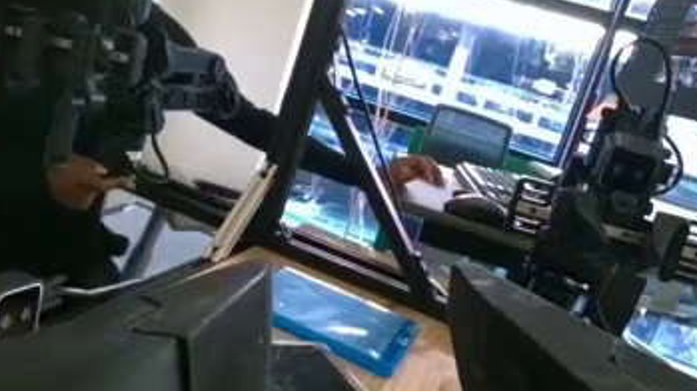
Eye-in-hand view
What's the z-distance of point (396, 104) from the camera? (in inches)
131.7 in
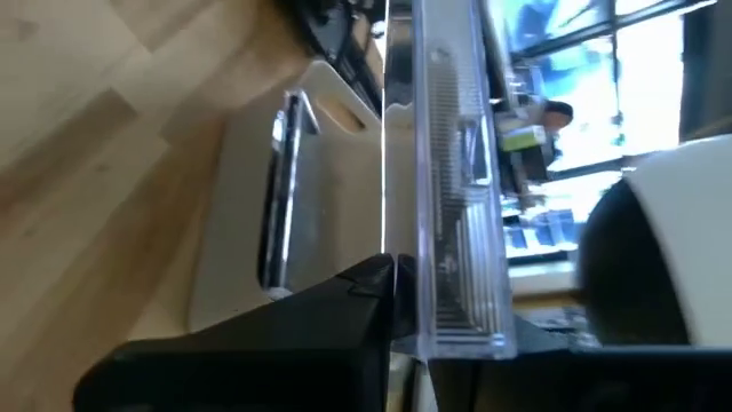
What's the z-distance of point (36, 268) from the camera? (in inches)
6.1 in
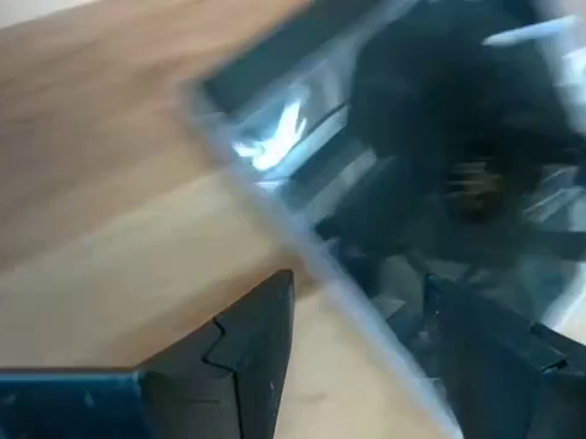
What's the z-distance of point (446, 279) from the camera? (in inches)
3.8 in
